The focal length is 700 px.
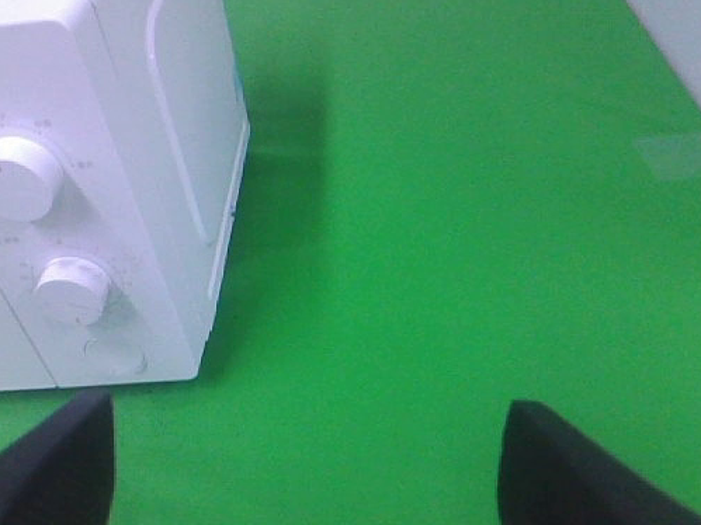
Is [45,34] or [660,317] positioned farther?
[660,317]

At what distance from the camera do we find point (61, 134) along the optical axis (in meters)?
0.315

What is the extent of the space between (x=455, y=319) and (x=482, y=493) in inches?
4.92

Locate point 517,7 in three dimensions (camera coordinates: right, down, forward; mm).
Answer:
(183, -281, 792)

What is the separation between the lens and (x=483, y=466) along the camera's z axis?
392mm

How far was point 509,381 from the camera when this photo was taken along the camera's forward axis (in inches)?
17.00

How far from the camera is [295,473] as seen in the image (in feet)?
1.306

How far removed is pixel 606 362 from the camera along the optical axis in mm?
436

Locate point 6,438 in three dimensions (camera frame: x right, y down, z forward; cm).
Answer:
(-21.5, 11.0, 43.2)

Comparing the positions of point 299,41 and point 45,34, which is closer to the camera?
point 45,34

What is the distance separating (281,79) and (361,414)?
1.411ft

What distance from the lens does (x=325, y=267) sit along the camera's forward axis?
52.1cm

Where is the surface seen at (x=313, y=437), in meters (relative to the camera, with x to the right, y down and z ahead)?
(-0.022, 0.103, 0.415)

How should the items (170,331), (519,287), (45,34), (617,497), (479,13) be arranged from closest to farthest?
(617,497)
(45,34)
(170,331)
(519,287)
(479,13)

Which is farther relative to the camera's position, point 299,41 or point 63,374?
point 299,41

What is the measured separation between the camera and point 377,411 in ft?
1.392

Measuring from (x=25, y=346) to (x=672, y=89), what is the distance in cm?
56.6

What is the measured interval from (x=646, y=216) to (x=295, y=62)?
15.83 inches

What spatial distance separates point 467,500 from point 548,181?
0.284 m

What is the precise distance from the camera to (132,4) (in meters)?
0.352

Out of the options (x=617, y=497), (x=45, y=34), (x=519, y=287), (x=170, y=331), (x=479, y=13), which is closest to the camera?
(x=617, y=497)

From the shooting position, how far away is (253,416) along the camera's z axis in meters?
0.429

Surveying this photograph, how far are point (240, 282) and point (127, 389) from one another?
0.113 meters
